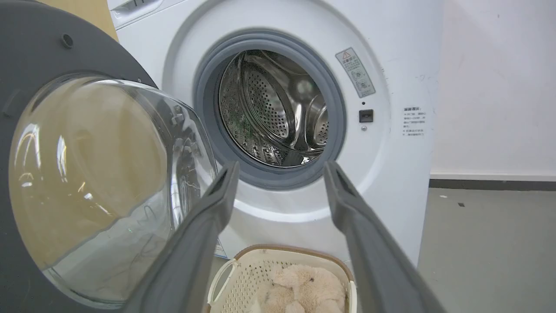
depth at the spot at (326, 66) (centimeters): 35
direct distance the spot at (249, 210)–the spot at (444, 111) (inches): 29
